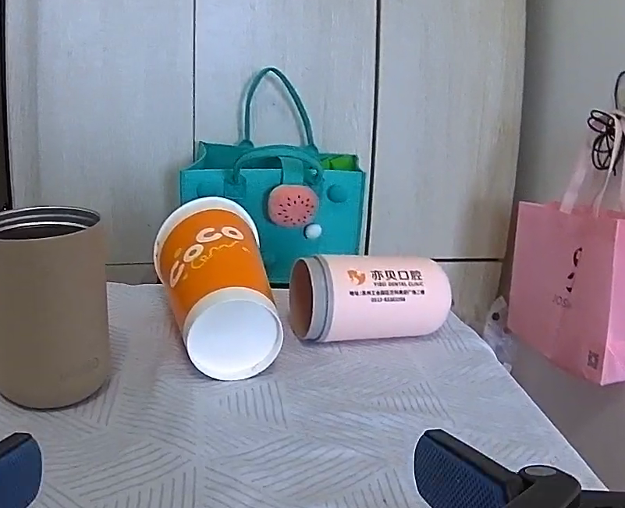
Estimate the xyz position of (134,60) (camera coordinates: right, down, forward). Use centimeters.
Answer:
(-31.7, -36.4, 99.7)

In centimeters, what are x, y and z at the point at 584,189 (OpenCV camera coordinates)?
(49.2, -12.3, 96.3)

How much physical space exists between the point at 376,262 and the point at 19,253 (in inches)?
9.79

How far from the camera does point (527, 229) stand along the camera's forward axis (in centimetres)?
105.7

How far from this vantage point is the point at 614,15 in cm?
89.7

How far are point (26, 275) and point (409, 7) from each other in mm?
1025

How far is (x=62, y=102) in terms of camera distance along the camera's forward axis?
0.98m

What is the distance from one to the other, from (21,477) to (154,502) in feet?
0.50

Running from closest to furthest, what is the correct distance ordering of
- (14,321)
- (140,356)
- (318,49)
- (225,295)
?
(14,321) < (225,295) < (140,356) < (318,49)

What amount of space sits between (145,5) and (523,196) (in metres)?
0.90

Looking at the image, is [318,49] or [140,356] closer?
[140,356]

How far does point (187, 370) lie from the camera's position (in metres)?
0.36

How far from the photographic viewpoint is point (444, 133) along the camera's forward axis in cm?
118.7

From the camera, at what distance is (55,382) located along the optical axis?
11.52 inches

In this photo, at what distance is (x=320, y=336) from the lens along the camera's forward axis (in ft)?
1.33

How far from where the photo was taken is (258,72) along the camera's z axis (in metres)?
1.06

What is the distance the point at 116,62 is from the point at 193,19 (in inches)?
6.41

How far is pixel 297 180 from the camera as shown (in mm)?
924

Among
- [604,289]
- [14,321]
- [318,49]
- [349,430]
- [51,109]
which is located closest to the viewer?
[14,321]

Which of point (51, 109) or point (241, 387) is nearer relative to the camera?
point (241, 387)

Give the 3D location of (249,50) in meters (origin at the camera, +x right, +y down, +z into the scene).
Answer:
(-0.110, -0.385, 1.044)

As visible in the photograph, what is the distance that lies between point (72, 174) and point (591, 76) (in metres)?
1.01

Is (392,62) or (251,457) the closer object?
(251,457)
